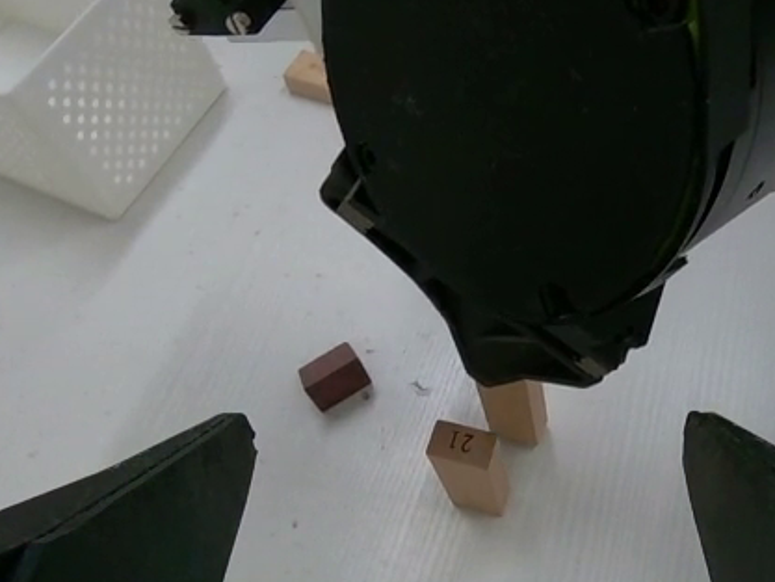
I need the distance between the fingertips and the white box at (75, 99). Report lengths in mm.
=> approx. 340 mm
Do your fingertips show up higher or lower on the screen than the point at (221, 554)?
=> higher
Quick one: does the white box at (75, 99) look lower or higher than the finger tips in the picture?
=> higher
